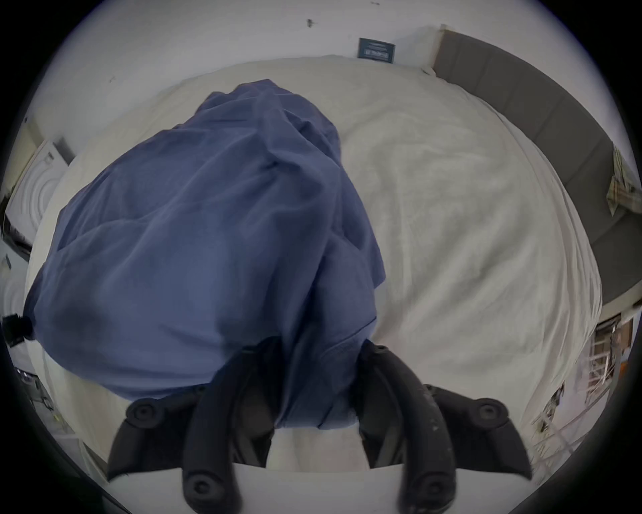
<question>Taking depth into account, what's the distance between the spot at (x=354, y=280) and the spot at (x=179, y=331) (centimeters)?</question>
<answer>11.9</answer>
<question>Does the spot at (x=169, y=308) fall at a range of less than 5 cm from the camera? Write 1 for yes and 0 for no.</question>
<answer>0</answer>
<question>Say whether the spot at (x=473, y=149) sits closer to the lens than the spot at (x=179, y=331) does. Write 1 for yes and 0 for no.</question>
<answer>0</answer>
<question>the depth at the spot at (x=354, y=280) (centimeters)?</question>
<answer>10.2</answer>
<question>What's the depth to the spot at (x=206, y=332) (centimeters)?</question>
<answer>10.0</answer>
